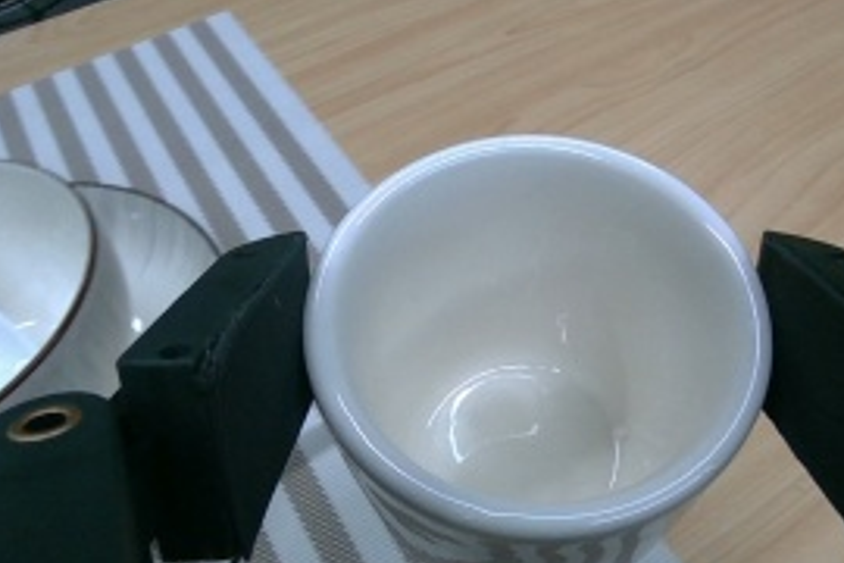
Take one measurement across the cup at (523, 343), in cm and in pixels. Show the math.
Real size ≈ 6.4 cm
Endpoints: (372, 193), (684, 504)
Size in pixels = √((684 − 372)² + (504 − 193)²) = 441 px
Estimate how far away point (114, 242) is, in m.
0.279
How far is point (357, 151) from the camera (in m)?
0.333
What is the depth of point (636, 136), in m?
0.332
